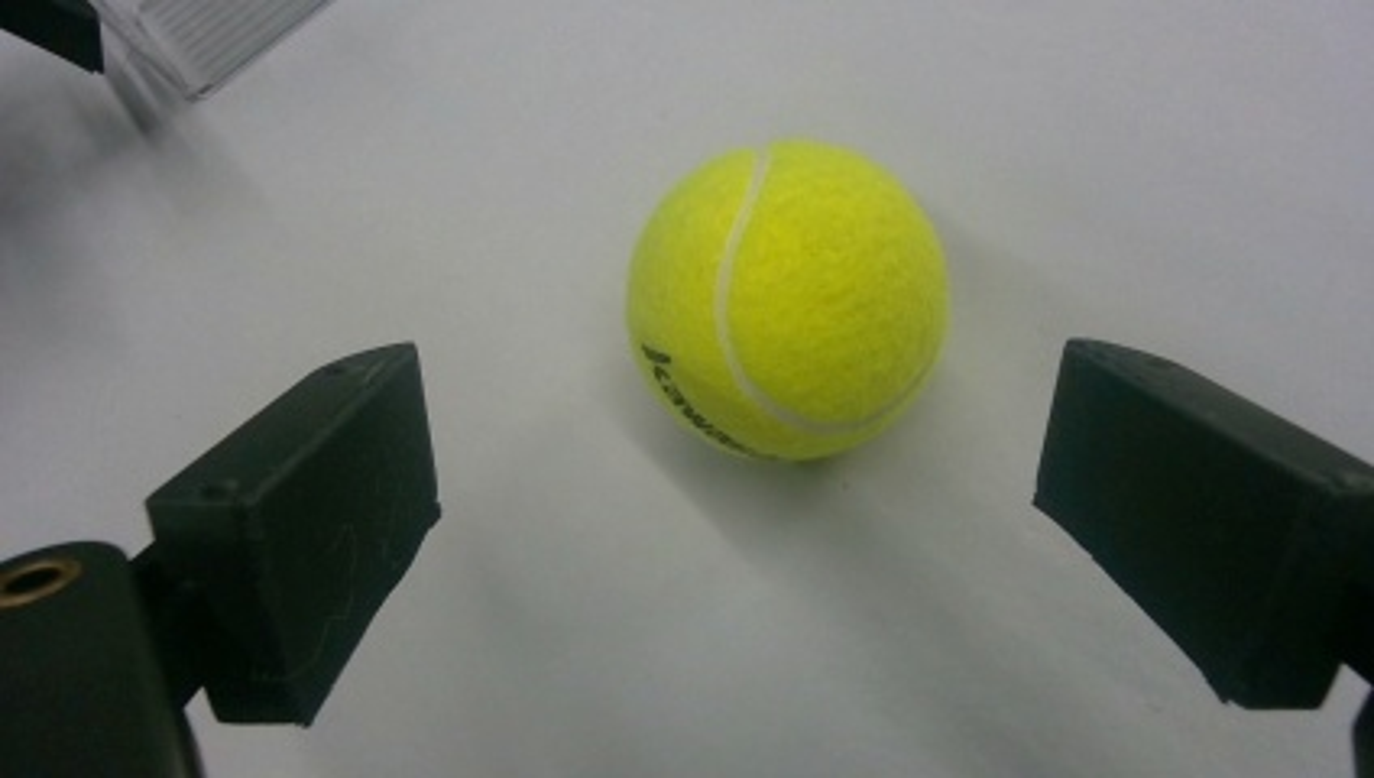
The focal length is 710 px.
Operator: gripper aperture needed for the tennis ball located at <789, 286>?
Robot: About 6.1 cm.
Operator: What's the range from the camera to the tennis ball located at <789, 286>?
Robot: 11.9 cm from the camera.
